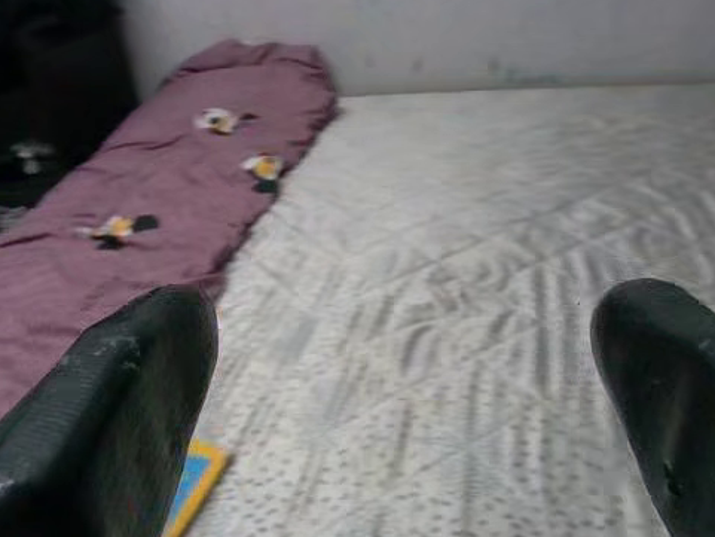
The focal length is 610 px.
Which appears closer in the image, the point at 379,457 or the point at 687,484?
the point at 687,484

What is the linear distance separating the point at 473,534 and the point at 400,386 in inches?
7.32

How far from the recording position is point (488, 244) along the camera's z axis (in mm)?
857

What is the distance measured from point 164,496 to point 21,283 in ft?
3.046

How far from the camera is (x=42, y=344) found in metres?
0.748

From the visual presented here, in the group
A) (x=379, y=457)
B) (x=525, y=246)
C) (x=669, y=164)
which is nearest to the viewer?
(x=379, y=457)

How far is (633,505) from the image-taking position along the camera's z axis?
486mm

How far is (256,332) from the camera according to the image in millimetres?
747

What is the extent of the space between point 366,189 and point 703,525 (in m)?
0.995

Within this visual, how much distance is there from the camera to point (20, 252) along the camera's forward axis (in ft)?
3.213

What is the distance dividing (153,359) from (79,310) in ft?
2.644

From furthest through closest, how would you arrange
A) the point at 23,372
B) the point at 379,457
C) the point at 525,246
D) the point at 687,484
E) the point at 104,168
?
the point at 104,168 → the point at 525,246 → the point at 23,372 → the point at 379,457 → the point at 687,484

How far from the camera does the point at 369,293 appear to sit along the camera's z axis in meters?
0.787

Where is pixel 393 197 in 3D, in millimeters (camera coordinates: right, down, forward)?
(59, -119, 1017)

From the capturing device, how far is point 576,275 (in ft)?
2.513

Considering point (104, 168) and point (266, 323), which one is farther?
point (104, 168)

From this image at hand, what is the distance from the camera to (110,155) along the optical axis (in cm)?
126.6

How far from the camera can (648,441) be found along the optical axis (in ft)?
0.277

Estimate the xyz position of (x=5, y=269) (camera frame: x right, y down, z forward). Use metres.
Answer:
(-0.538, 0.002, 0.934)

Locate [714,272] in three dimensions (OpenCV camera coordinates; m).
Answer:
(0.443, 0.006, 0.742)

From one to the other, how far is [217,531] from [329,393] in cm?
18.0
